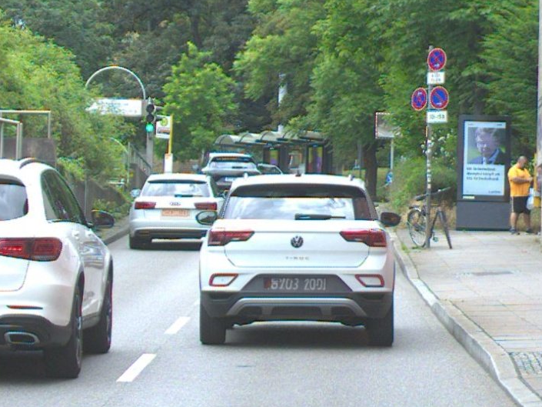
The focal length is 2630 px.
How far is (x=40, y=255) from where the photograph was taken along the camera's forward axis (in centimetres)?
1836

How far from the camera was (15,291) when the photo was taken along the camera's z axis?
18354mm

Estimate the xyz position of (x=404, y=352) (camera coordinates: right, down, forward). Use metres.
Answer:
(1.15, 1.28, 22.69)

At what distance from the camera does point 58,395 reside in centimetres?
1802

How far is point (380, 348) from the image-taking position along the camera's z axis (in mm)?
23174

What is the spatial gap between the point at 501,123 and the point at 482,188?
151 centimetres

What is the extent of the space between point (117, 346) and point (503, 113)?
38086mm

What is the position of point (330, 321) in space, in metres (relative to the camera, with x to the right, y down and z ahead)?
(0.53, 1.04, 23.38)

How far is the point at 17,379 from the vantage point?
19268 mm

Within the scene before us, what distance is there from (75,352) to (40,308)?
62 cm

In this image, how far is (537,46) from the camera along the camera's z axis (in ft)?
165

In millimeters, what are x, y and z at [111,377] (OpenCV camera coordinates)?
(-1185, 1280, 19537)

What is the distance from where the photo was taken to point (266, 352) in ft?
73.8

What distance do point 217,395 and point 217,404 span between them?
1.95ft

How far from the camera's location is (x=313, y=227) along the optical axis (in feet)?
74.6

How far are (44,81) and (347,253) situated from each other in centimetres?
2754

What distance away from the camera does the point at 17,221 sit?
18503 millimetres
